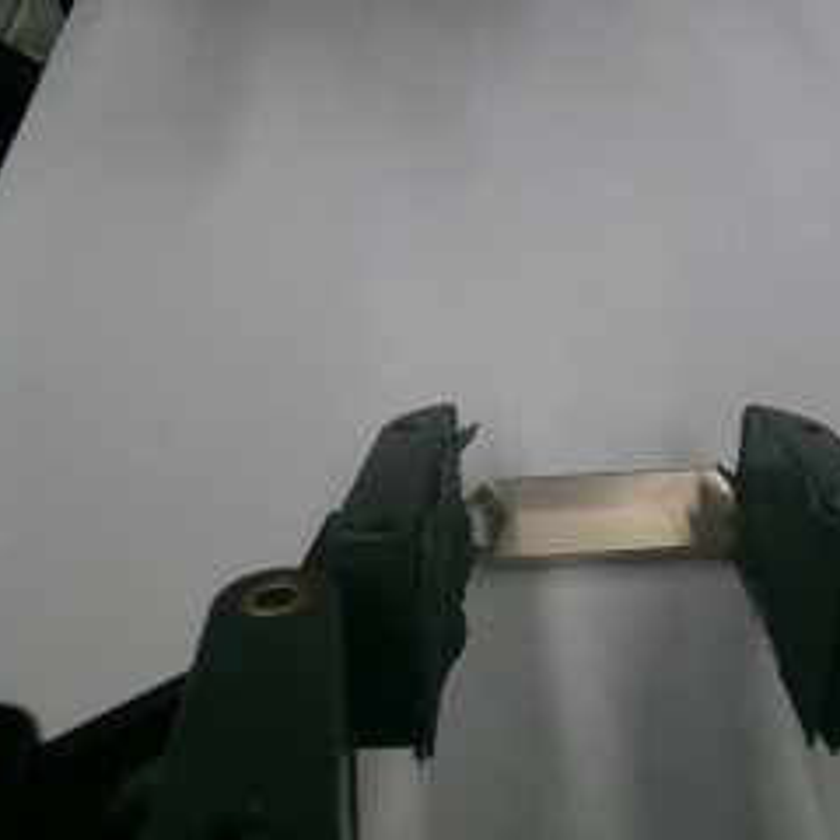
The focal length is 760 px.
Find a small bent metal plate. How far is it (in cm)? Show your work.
Pixel: (600, 516)
Edges: (601, 475), (605, 562)
Apparent size = √((605 - 601)² + (562 - 475)²) = 87 px
Real size ≈ 1.3 cm
Distance from the camera = focal length × real size / apparent size = 760 × 1.3 / 87 = 11.4 cm
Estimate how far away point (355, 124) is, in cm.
15.7
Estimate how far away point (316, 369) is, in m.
0.126
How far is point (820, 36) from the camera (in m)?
0.173
